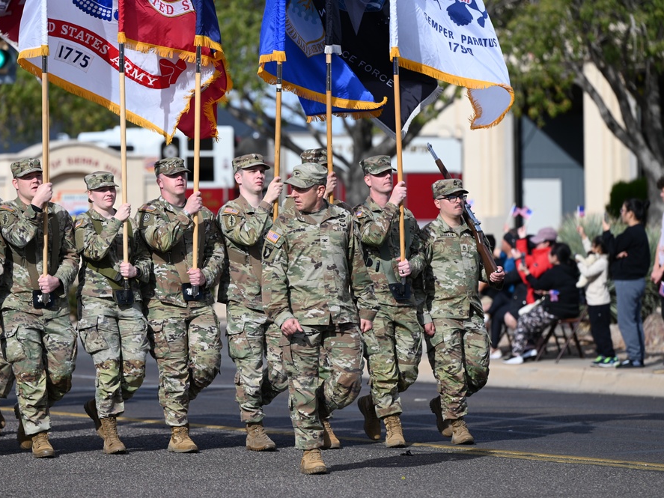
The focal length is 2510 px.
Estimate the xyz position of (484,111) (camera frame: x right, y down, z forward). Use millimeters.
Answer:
(1264, -1134, 20758)

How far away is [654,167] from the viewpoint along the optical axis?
1725 inches

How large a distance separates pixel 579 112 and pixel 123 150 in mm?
52942

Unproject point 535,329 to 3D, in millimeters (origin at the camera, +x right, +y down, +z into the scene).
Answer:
(2423, 962, 29842)

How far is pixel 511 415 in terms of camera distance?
22556 millimetres

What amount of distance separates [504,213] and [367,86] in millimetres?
47668

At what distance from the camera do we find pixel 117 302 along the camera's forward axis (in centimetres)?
1804

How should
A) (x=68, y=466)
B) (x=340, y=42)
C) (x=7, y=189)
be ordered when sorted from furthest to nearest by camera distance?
(x=7, y=189)
(x=340, y=42)
(x=68, y=466)

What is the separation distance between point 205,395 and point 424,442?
738 cm

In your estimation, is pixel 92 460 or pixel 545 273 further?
pixel 545 273

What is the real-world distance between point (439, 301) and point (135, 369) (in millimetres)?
2406

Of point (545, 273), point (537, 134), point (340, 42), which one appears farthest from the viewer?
point (537, 134)

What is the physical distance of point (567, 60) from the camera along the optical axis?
4321 cm

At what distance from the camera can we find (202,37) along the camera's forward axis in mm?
19698

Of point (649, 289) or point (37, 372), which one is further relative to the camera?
point (649, 289)

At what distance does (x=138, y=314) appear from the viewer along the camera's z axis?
716 inches

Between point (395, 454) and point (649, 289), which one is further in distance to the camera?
point (649, 289)

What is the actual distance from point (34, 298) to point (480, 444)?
353 centimetres

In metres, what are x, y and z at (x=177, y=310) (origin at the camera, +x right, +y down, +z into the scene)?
(-1.13, 0.45, 18.26)

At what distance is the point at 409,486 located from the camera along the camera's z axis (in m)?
15.4

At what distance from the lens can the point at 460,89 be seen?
49.6 m

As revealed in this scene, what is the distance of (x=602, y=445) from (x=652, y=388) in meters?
7.53

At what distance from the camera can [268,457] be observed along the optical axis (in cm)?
1764
